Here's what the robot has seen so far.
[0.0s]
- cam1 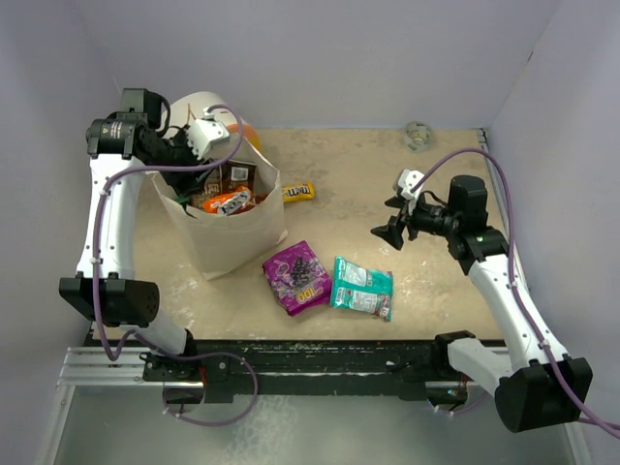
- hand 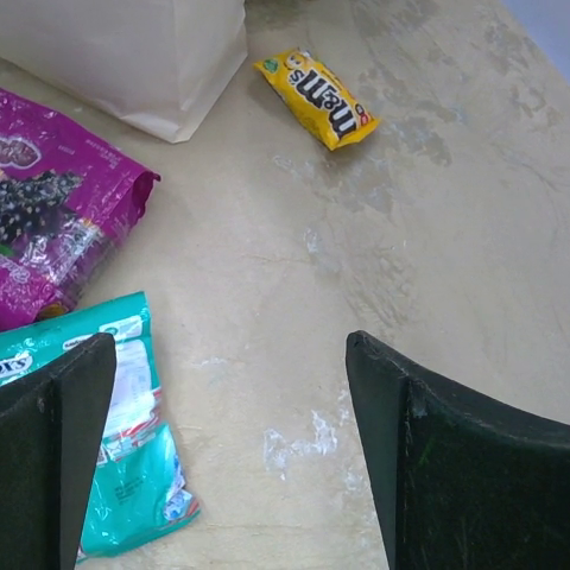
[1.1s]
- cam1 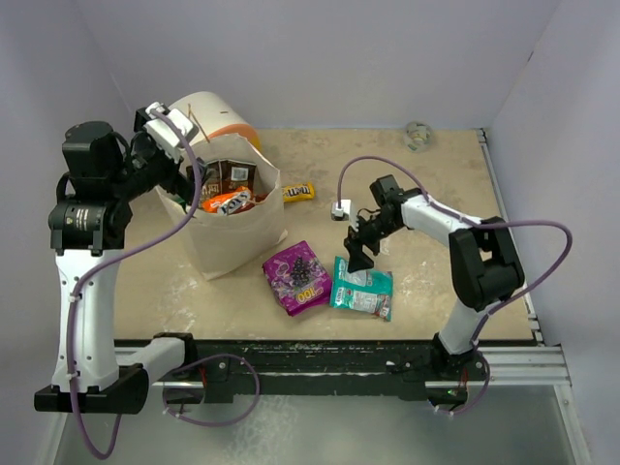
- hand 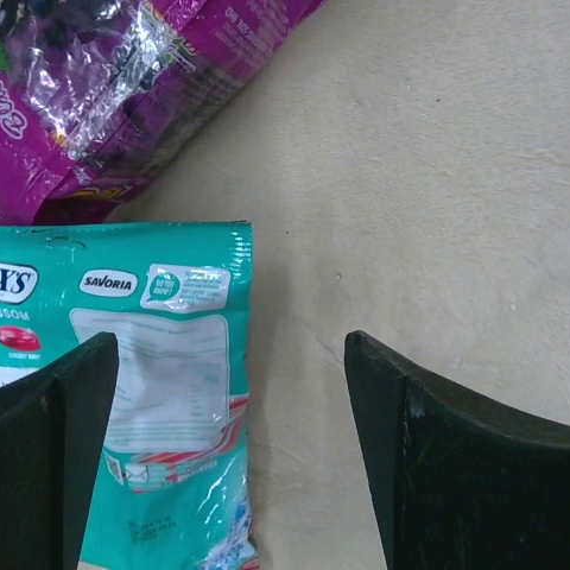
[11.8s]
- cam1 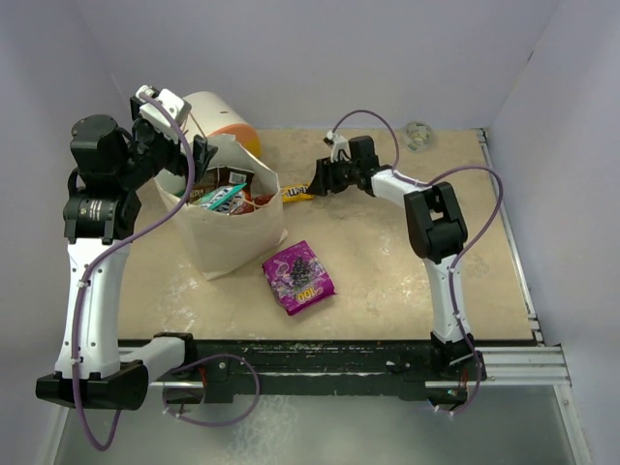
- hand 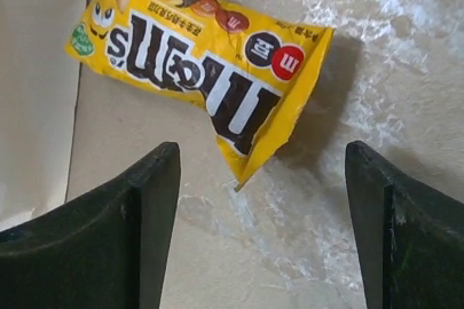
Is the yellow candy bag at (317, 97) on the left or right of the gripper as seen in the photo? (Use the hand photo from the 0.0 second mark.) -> Horizontally, the yellow candy bag at (317, 97) is offset from the gripper to the right.
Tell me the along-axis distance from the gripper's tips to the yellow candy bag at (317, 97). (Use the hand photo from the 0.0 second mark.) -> Moving straight along its axis, the tool tip reaches the level of the yellow candy bag at (317, 97) after 31 cm.
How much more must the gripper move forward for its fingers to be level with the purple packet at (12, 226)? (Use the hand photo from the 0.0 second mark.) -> The fingertips would draw level with the purple packet at (12, 226) after a forward move of 16 cm.
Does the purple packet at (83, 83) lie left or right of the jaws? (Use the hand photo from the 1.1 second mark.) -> Relative to the gripper, the purple packet at (83, 83) is on the left.
